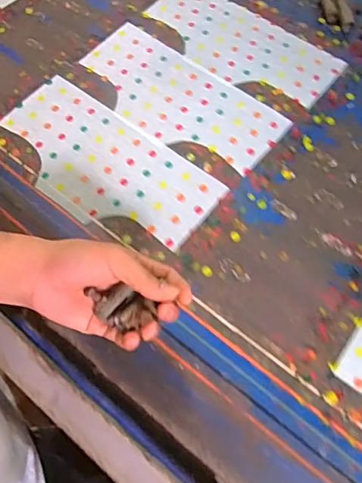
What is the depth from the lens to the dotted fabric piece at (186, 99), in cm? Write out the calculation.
Opposite edges: (90, 51), (264, 155)
True span across the line of sight ≈ 29.3 cm
Span in the image = √((264 - 90)² + (155 - 51)²) = 203 px
Focal length ≈ 450 px
Depth = focal length × true span / span in the image = 450 × 29.3 / 203 = 65.0 cm
